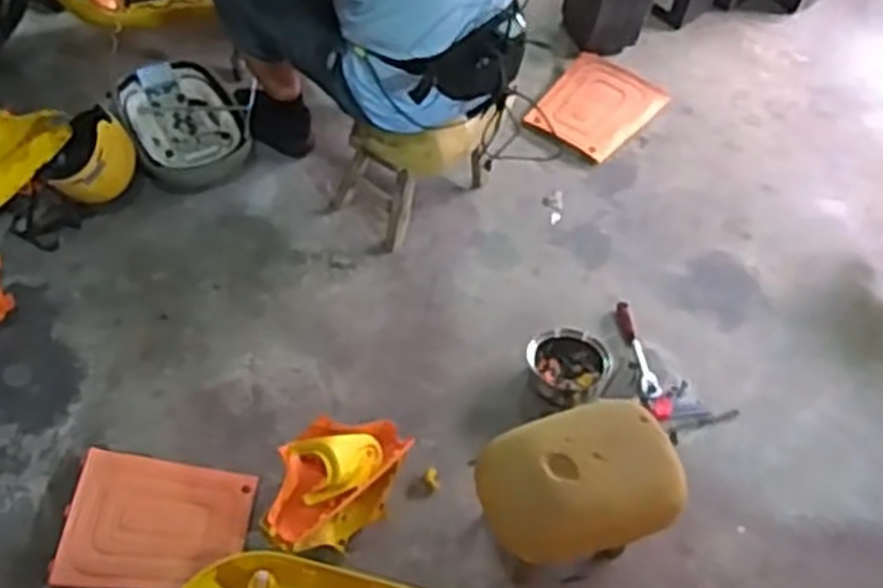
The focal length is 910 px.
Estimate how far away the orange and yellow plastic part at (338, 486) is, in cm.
163.8
